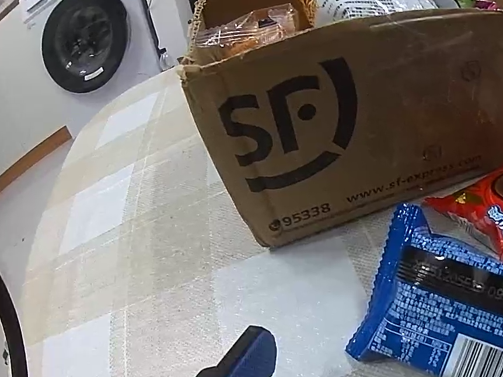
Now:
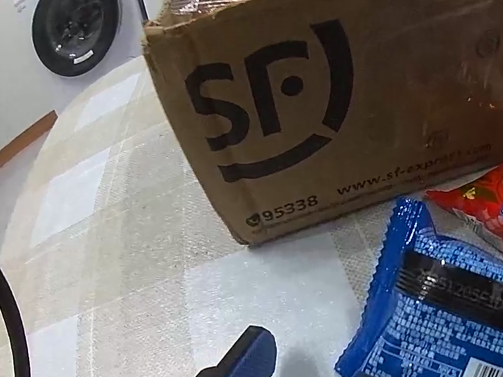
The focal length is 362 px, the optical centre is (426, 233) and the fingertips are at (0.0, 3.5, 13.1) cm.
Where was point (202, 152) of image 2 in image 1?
[232, 167]
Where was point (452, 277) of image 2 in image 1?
[441, 266]
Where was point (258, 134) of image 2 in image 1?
[279, 152]
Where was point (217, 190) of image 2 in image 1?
[244, 199]
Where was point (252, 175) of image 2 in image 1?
[274, 186]
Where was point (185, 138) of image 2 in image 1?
[217, 156]
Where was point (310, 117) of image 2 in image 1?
[322, 137]
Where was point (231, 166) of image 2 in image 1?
[256, 179]
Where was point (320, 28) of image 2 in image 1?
[328, 64]
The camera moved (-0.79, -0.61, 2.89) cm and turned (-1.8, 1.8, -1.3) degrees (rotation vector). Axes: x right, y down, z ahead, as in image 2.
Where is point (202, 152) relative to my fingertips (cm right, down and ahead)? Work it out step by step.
In image 1: (232, 167)
Lens distortion: too large to triangulate
Depth ≈ 12.9 cm
Right of the camera ≈ -9.5 cm
Down from the camera ≈ -3.4 cm
From the fingertips = (right, down, depth) − fingertips = (-9.5, -3.4, 12.9) − (0.0, 3.5, 13.1) = (-9.5, -6.9, -0.2) cm
Would the fingertips close on that exact spot? no
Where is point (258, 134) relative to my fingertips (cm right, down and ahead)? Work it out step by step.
In image 1: (279, 152)
Lens distortion: too large to triangulate
Depth ≈ 13.5 cm
Right of the camera ≈ -7.0 cm
Down from the camera ≈ -4.2 cm
From the fingertips = (right, down, depth) − fingertips = (-7.0, -4.2, 13.5) − (0.0, 3.5, 13.1) = (-7.0, -7.7, 0.4) cm
Would the fingertips close on that exact spot? no
